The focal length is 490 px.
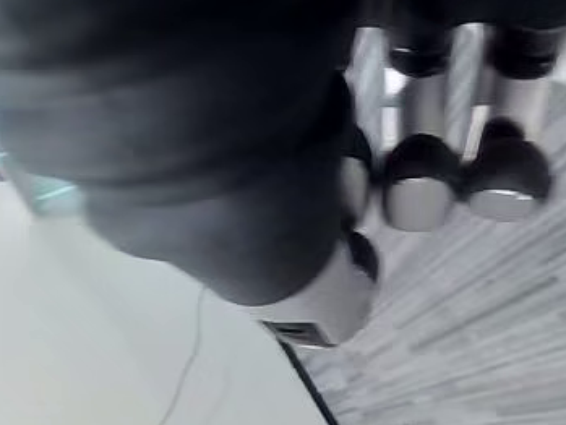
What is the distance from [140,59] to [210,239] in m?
0.026

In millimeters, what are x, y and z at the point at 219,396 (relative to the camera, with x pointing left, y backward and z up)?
(264, -2009, -768)

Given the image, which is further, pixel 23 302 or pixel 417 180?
pixel 23 302

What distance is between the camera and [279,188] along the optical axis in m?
0.067

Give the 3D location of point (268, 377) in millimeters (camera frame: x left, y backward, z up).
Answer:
(64, -2091, -718)

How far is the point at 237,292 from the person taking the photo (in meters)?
0.081

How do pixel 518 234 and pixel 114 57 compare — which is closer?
pixel 114 57

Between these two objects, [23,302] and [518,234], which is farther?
[23,302]

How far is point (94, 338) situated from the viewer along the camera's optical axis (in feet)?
6.521

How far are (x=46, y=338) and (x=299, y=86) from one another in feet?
7.026

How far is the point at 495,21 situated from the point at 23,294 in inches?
86.33

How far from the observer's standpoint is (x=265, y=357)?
83.69 inches

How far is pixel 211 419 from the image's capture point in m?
1.959

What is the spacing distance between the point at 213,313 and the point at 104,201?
2.164 metres

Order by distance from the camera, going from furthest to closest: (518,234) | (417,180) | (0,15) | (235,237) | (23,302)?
(23,302), (518,234), (417,180), (235,237), (0,15)

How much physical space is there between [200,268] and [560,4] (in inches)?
3.25

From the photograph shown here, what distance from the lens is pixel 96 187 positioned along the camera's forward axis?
6.3 cm

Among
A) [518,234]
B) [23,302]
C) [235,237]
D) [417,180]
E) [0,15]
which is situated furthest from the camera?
[23,302]

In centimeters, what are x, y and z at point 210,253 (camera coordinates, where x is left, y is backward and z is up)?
(1.0, -7.2, -0.6)

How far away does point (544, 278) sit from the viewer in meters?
0.709

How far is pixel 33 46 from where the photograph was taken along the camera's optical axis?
0.050 metres

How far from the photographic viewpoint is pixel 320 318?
9.6 cm
